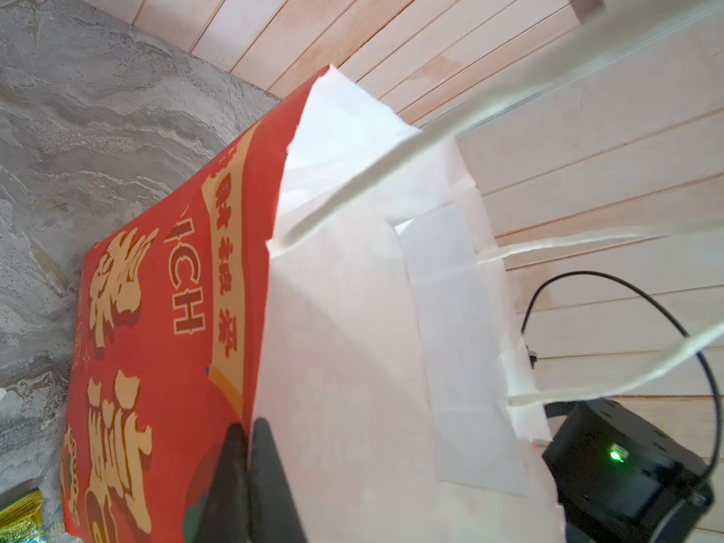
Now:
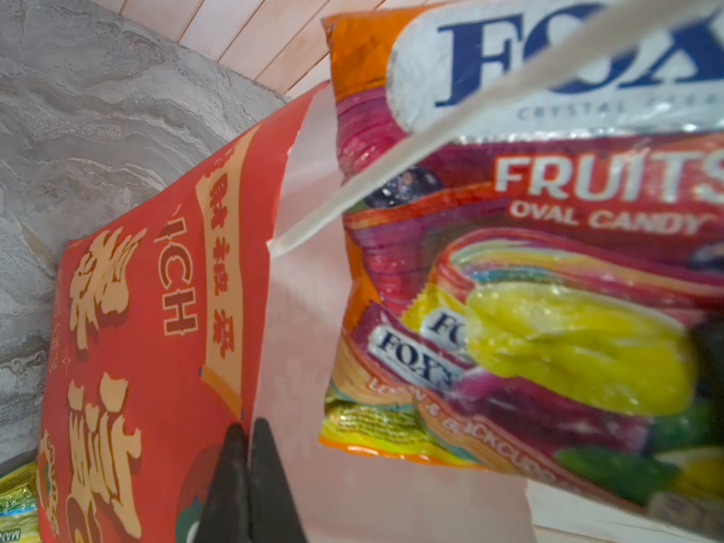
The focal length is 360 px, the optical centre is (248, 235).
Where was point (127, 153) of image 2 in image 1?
[138, 166]
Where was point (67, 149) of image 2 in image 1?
[77, 162]
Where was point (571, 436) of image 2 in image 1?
moved
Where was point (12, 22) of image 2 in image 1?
[24, 33]
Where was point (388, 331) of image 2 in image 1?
moved
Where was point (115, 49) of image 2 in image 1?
[128, 60]
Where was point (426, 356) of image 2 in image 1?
moved
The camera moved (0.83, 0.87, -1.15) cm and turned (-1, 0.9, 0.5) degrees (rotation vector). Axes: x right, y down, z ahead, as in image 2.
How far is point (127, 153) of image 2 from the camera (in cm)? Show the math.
Same point in image 1: (138, 166)
Lens distortion: small
With the camera's turn undone = (138, 166) rotated by (1, -0.9, -0.5) degrees = (131, 160)
Parallax in y = 160 - 153 = 7 px, too small to triangulate
Estimated depth ~ 38.8 cm
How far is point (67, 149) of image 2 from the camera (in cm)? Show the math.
Same point in image 1: (77, 162)
Lens distortion: small
With the camera's turn undone = (77, 162) rotated by (1, -0.9, -0.5) degrees = (69, 156)
Parallax in y = 156 - 149 = 7 px, too small to triangulate
Estimated depth ~ 34.7 cm
